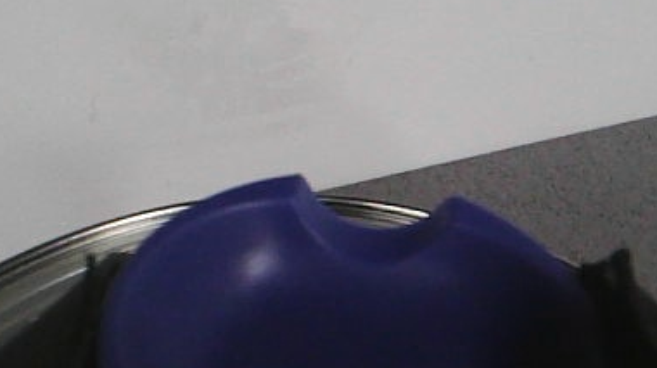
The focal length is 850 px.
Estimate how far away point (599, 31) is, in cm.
49.6
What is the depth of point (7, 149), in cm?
36.7
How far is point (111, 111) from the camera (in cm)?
38.1
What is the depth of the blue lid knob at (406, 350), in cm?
9.6
